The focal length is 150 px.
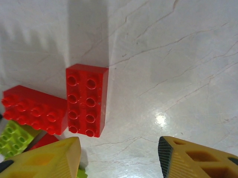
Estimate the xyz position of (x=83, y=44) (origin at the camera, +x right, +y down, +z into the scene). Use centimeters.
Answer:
(-3.0, -3.9, 12.7)

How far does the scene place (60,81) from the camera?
0.476 ft

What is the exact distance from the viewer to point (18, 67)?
0.489 ft

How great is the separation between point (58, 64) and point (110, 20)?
2.50 inches

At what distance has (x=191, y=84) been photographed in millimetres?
121

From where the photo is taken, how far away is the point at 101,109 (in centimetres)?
12.6

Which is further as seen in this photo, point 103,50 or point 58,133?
point 58,133

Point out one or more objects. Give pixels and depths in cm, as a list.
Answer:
- red brick (87,100): 12.1 cm

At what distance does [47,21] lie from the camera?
0.410 feet

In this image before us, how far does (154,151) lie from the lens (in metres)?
0.15

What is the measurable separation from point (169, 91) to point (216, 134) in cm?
6.1

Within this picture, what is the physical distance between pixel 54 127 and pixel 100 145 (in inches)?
2.20

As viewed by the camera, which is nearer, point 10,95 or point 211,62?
point 211,62

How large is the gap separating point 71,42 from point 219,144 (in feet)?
0.55

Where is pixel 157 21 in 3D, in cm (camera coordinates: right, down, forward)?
(3.0, -5.1, 10.9)

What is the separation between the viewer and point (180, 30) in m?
0.11

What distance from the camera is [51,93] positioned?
0.501ft

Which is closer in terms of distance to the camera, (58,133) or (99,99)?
(99,99)
